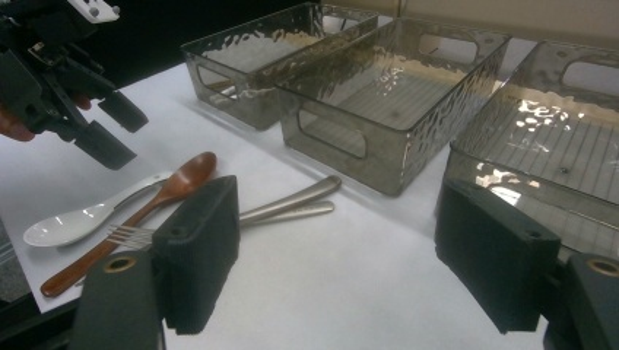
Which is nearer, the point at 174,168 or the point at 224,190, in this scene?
the point at 224,190

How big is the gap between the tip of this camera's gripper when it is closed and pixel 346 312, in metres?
0.142

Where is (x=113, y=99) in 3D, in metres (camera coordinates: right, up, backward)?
(-0.193, 0.074, -0.310)

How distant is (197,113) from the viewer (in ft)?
1.444

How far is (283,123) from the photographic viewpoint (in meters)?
0.347

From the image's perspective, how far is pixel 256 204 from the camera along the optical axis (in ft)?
1.000

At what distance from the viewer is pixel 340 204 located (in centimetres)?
29.6

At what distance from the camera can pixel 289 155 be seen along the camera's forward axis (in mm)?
357

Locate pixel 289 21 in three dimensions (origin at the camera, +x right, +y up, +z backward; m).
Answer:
(-0.033, 0.265, -0.543)

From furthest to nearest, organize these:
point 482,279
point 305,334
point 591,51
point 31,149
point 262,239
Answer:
point 31,149, point 591,51, point 262,239, point 305,334, point 482,279

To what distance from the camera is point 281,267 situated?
25.2 cm

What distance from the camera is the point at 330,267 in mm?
248

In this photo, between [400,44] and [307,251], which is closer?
[307,251]

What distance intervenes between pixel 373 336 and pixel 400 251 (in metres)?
0.072

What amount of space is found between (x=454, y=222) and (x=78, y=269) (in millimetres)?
291

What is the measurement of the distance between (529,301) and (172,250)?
0.079m

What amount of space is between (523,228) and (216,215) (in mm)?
73

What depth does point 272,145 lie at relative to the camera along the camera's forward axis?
14.74 inches

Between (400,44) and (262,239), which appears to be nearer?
(262,239)

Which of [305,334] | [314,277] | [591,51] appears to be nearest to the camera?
[305,334]

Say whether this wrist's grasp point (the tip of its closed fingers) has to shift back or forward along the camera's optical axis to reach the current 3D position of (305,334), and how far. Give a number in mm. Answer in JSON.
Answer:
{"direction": "forward", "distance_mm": 100}

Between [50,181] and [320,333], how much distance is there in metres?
0.342

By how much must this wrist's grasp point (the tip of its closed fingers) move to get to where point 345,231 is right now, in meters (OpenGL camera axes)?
(0.022, -0.042, -0.161)

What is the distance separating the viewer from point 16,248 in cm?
28.5

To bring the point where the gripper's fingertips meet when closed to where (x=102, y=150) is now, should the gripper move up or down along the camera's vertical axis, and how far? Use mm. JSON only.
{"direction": "up", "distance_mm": 26}

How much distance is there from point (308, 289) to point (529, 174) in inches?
6.60

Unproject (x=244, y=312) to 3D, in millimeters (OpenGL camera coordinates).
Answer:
(-46, -99, -226)
